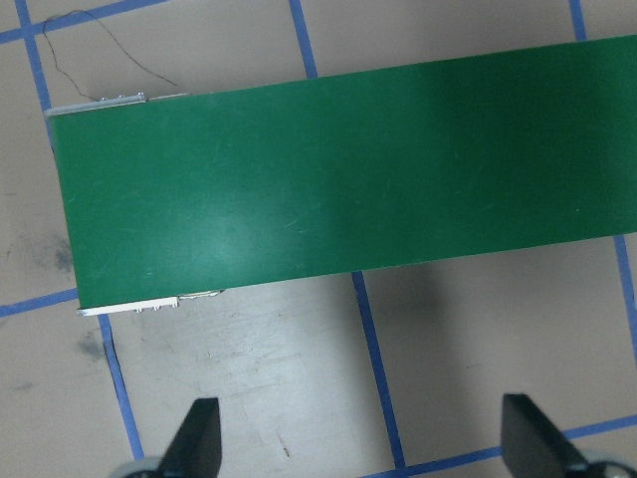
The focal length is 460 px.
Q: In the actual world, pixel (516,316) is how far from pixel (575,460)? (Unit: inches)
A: 13.4
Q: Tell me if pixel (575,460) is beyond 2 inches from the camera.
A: Yes
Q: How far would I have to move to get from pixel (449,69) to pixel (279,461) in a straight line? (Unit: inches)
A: 14.9
